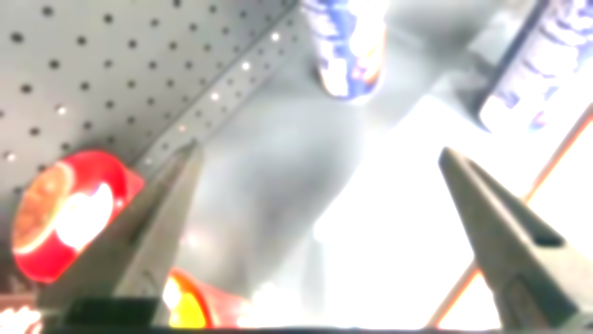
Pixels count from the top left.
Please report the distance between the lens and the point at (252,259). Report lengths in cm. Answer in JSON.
{"result_cm": 28.7}
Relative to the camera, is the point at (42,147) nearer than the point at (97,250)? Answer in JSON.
{"result": false}
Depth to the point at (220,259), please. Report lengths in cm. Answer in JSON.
{"result_cm": 29.4}
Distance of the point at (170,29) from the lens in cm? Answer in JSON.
{"result_cm": 24.1}
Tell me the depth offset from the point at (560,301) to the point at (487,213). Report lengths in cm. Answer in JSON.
{"result_cm": 2.6}
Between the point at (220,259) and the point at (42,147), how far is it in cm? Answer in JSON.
{"result_cm": 16.6}
